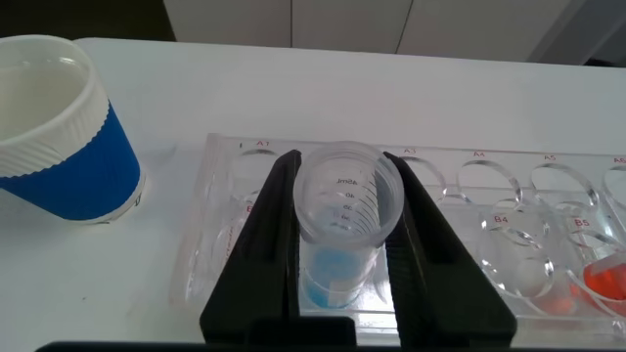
Operator: If I'm looking through this camera, how far away is the spot at (595,46), in meters? Leave out the unit.
Robot: 0.972
Operator: Tell me: the spot at (483,133) or the spot at (415,50), which is nearer the camera?
Robot: spot at (483,133)
Operator: Is the spot at (167,161) nearer the camera than the spot at (92,208) is? Return a boolean.
Robot: False
Operator: Please compute the straight-line distance between the spot at (167,161) and the spot at (483,133). [meters] Leave out the unit.
Robot: 0.249
Operator: Assess if the spot at (245,129) is at a larger distance from the camera than the spot at (127,231). Return a boolean.
Robot: True
Operator: Any idea how far the spot at (245,129) is from the spot at (127,231), in meters? Leave out the unit.
Robot: 0.110
